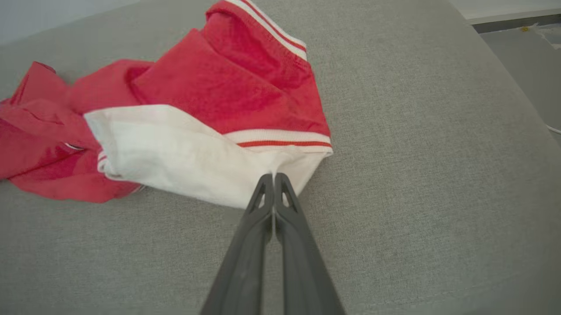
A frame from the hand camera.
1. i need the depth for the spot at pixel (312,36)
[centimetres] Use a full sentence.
Looking through the camera, the spot at pixel (312,36) is about 24.5 cm away.
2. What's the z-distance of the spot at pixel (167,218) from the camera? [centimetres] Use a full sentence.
The depth at the spot at pixel (167,218) is 19.2 cm.
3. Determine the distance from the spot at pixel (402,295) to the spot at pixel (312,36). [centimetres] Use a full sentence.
The spot at pixel (402,295) and the spot at pixel (312,36) are 27.0 cm apart.
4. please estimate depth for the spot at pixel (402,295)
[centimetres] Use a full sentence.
The spot at pixel (402,295) is at a depth of 15.2 cm.
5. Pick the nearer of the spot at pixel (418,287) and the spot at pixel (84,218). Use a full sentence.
The nearer to the camera, of the spot at pixel (418,287) and the spot at pixel (84,218), is the spot at pixel (418,287).
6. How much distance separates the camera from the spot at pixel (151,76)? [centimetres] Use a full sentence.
From the viewpoint of this photo, the spot at pixel (151,76) is 16.2 cm away.
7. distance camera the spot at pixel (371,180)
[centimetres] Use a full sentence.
The photo places the spot at pixel (371,180) at a depth of 18.3 cm.
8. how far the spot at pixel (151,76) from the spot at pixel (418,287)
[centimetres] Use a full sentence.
A string stretched from the spot at pixel (151,76) to the spot at pixel (418,287) would measure 25.3 cm.
